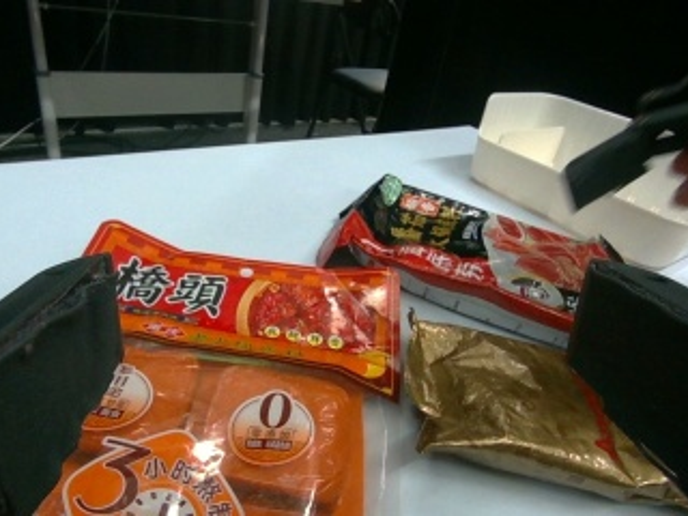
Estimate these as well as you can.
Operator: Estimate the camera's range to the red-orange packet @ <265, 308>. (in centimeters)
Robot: 26.5 centimeters
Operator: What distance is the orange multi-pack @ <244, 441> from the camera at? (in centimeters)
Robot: 18.0 centimeters
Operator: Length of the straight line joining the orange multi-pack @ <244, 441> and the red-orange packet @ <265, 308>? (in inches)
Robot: 3.8 inches
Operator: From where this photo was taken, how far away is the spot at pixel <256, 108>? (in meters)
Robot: 1.872 meters
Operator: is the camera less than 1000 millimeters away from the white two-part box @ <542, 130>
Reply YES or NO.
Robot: YES
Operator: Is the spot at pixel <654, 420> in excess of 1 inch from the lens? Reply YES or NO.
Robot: YES
